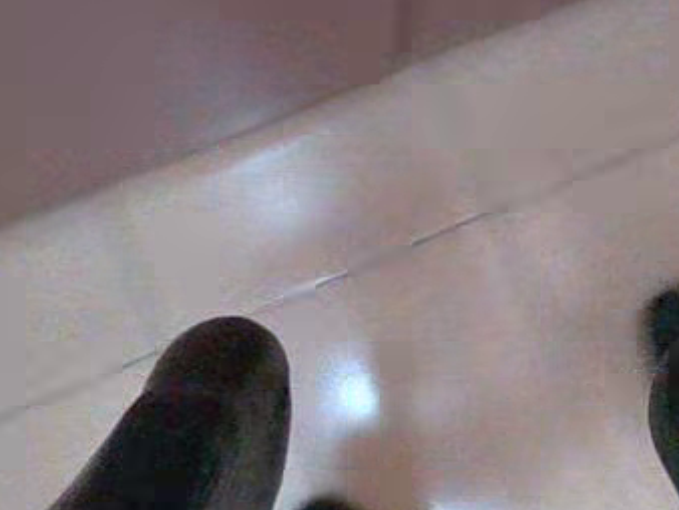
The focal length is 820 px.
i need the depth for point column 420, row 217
26.2 in.
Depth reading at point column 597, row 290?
The depth is 25.4 in.
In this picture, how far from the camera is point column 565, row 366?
Estimated at 25.1 in.
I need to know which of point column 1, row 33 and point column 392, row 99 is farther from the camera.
Point column 392, row 99 sits farther back.
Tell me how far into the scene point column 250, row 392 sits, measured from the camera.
Roughly 3.4 in.
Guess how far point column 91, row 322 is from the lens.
Somewhere near 26.6 in.
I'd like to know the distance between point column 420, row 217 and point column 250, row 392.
That's roughly 23.1 in.
